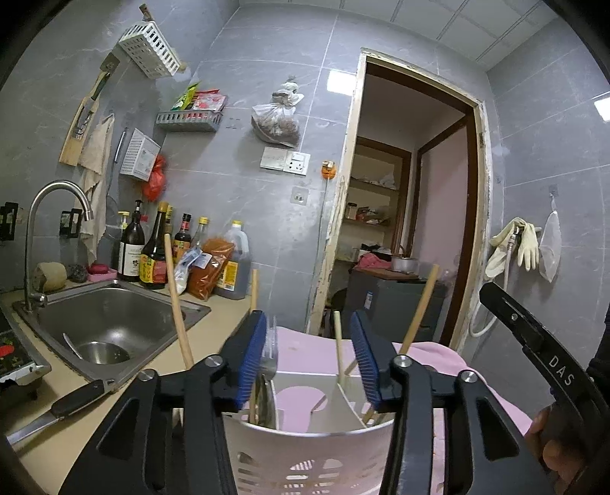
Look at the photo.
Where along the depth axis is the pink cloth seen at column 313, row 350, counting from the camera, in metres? 0.463 m
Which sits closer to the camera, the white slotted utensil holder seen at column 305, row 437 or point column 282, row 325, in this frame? the white slotted utensil holder seen at column 305, row 437
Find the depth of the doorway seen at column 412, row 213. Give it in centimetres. 197.1 cm
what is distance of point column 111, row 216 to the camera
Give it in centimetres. 57.6 cm
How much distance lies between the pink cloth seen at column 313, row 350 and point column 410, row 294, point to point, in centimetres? 96.6 cm
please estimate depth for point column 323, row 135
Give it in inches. 31.8 in
